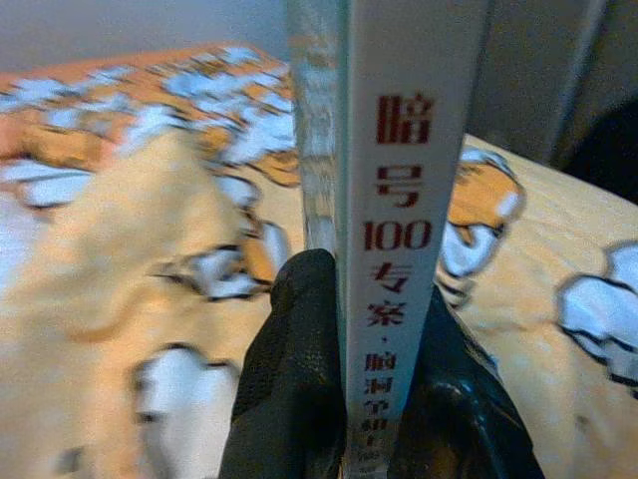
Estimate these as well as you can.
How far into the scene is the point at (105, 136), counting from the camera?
0.572 m
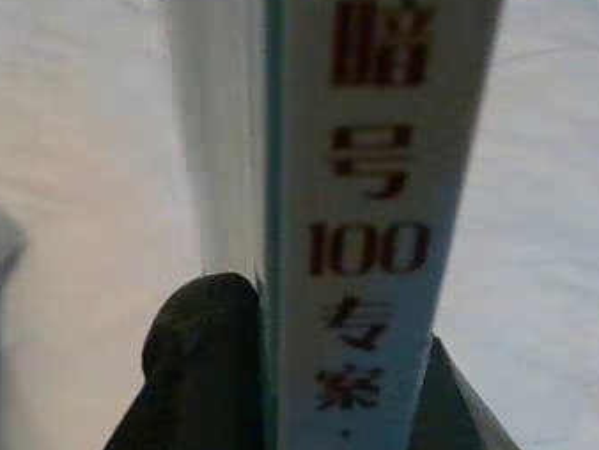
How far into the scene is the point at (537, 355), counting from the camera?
0.387 m
